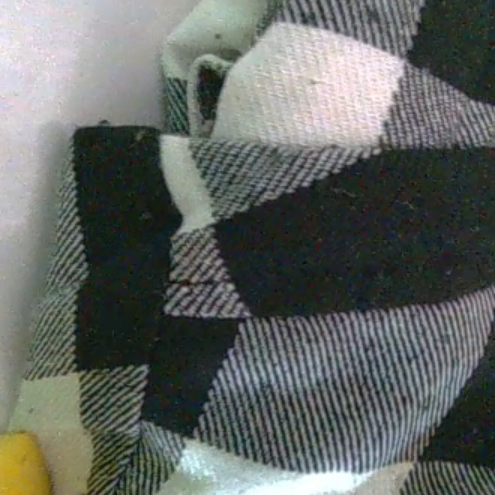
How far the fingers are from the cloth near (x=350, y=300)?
About 0.031 m straight-line.

